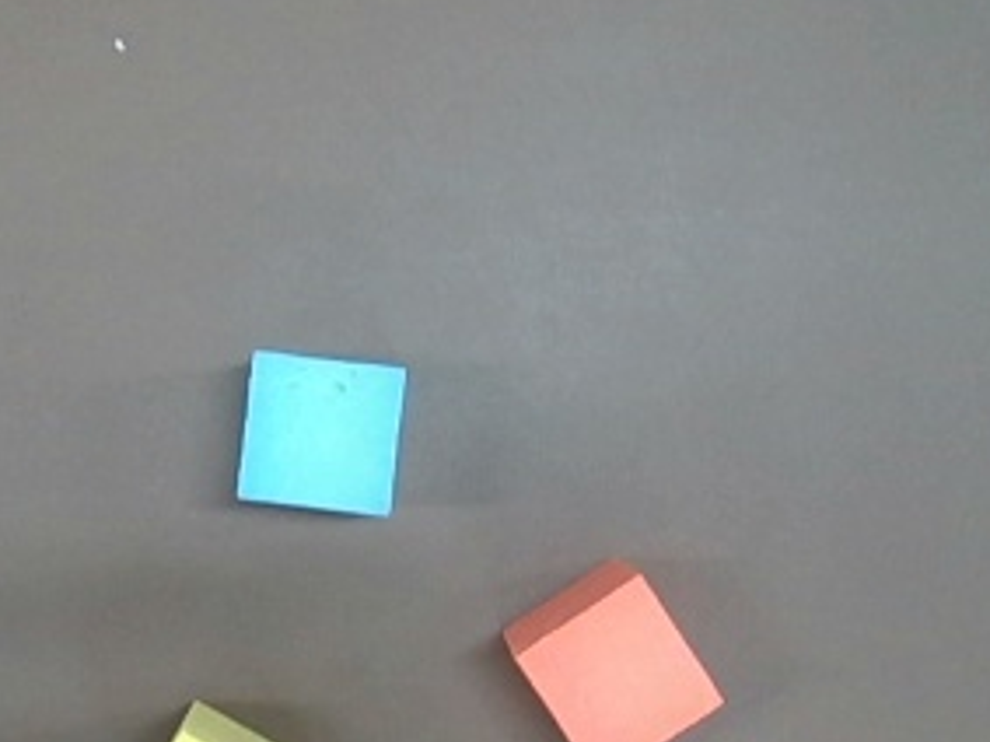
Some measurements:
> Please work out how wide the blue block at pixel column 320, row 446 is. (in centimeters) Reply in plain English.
The true width of the blue block at pixel column 320, row 446 is 5.9 cm.
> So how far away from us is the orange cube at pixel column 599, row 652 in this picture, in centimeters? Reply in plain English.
The orange cube at pixel column 599, row 652 appears at a camera distance of 54.4 cm.
